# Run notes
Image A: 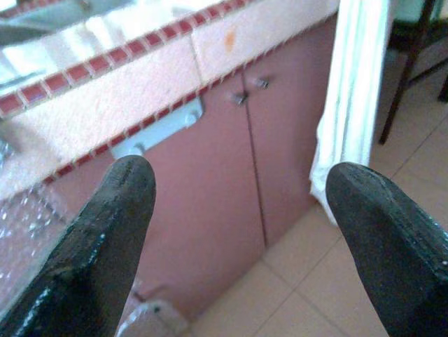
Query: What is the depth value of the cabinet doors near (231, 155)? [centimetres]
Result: 54.0 centimeters.
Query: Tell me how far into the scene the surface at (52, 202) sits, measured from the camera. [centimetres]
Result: 30.2 centimeters, roughly.
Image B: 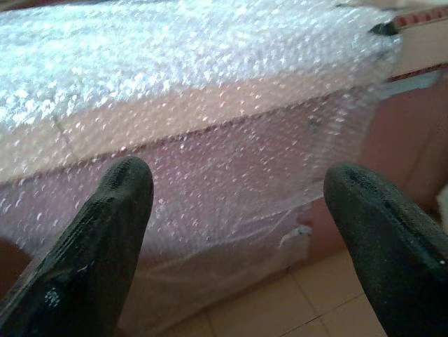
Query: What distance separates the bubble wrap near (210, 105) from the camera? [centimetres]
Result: 26.4 centimeters, roughly.
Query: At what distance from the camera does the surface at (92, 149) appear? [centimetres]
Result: Depth: 24.7 centimeters.
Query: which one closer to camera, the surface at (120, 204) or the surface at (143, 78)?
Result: The surface at (120, 204) is closer to the camera.
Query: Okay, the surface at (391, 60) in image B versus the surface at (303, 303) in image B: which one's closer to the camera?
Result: The surface at (391, 60) in image B is closer to the camera.
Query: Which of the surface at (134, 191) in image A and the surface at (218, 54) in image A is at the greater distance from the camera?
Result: The surface at (218, 54) in image A is more distant.
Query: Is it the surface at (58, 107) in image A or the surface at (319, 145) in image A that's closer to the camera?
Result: The surface at (58, 107) in image A.
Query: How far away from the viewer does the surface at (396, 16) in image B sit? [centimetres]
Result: That's 28.3 centimeters.
